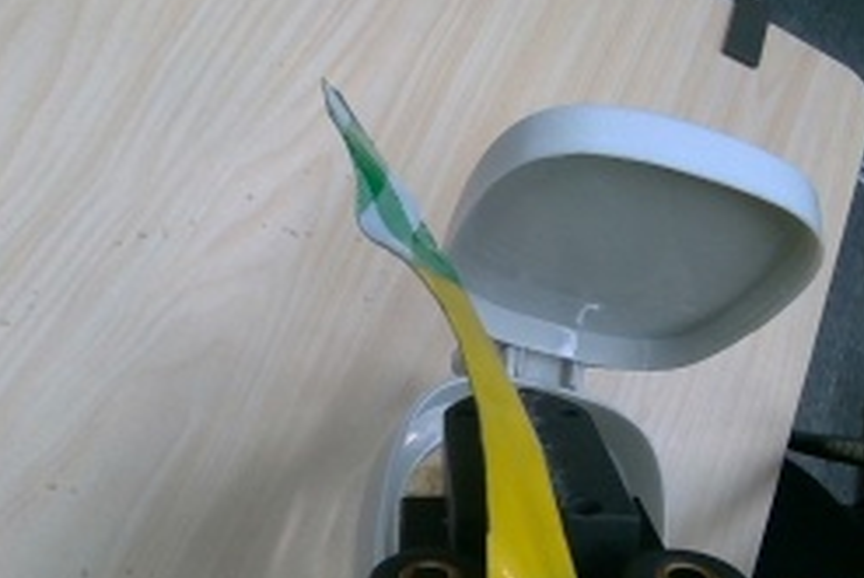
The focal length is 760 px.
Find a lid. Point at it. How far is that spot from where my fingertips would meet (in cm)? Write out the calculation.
Where the fingertips would meet: pixel (509, 456), depth ~ 11.4 cm
Lid: pixel (631, 239), depth ~ 16.4 cm
Ahead = object depth - fingertip depth = 16.4 - 11.4 = 5.0 cm
Right of the fingertips ~ 3.1 cm
Down from the fingertips ~ -4.3 cm
Distance = sqrt(ahead**2 + right**2 + down**2) = sqrt(5.0**2 + 3.1**2 + (-4.3)**2) = 7.3 cm
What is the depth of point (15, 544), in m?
0.253
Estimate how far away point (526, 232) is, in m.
0.167
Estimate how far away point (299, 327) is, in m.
0.299
